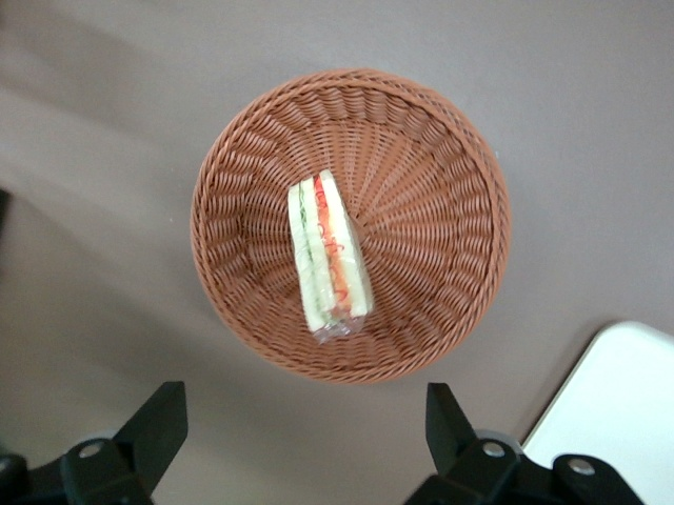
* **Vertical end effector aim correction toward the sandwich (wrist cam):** Up
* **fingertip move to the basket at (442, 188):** Right: 11cm, then up: 8cm, then forward: 25cm
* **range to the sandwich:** 33cm
